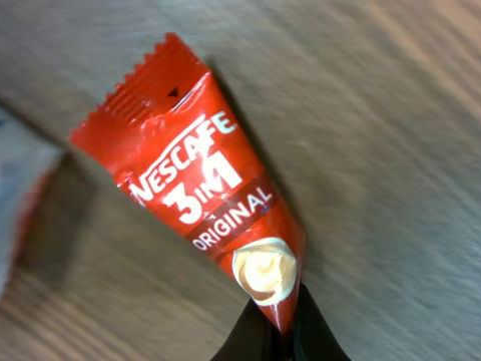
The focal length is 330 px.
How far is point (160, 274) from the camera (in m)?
0.100
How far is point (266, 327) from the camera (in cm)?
6.7
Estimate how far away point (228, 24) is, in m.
0.078
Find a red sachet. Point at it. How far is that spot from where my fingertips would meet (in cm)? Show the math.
Where the fingertips would meet: at (281, 298), depth ≈ 9.5 cm
Red sachet: at (161, 134), depth ≈ 7.3 cm
Forward = object depth - fingertip depth = 7.3 - 9.5 = -2.2 cm
Right of the fingertips ≈ -2.7 cm
Down from the fingertips ≈ -4.5 cm
Straight-line distance = √(forward² + right² + down²) = √((-2.2)² + (-2.7)² + (-4.5)²) = 5.7 cm
